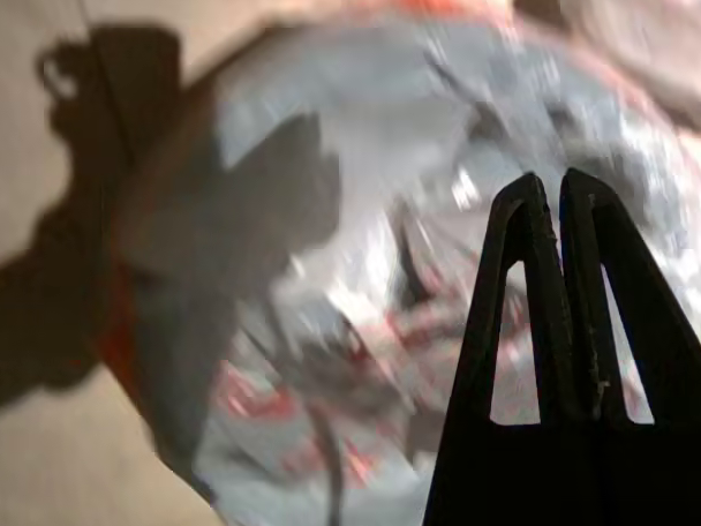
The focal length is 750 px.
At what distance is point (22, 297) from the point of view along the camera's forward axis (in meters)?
0.593

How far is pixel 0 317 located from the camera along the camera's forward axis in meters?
0.595

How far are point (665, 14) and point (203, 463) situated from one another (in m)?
0.345

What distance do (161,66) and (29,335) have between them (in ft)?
0.717

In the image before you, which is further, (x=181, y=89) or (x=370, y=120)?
(x=181, y=89)

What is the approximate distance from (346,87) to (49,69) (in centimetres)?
30.8

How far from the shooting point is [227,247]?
0.344 meters

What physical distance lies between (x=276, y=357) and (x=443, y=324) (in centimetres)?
10.1

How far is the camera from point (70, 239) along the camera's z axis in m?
0.586

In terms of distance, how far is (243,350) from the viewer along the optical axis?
371 millimetres

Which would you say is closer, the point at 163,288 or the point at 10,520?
the point at 163,288

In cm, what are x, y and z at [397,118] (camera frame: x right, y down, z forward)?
(2.3, -7.0, 36.6)

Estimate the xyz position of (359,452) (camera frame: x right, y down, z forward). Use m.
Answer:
(0.005, 0.091, 0.373)

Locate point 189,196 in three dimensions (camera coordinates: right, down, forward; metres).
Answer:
(-0.064, -0.027, 0.323)

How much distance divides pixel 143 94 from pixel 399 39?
299 millimetres

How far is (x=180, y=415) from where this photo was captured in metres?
0.345

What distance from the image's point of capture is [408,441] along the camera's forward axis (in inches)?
15.06

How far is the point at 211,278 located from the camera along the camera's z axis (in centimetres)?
34.3

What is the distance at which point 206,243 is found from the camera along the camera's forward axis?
0.336 meters

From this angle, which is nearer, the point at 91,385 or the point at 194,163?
the point at 194,163

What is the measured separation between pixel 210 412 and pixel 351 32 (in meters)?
0.178
